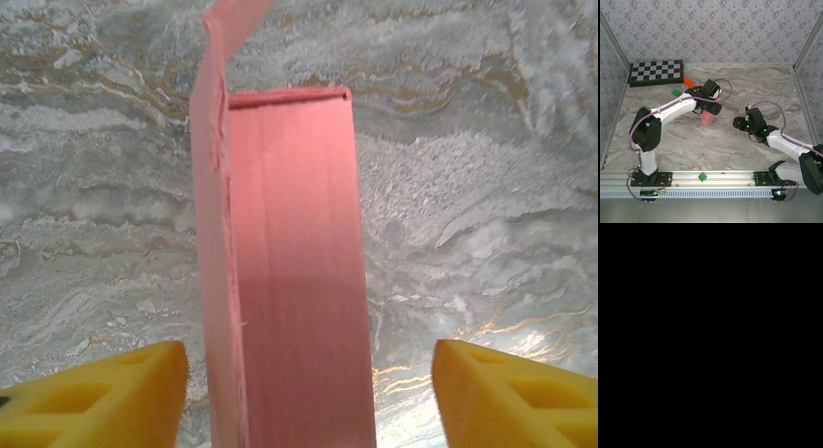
Before approaching the box at (294, 281), the arm must first move 0 centimeters to the left and 2 centimeters up.
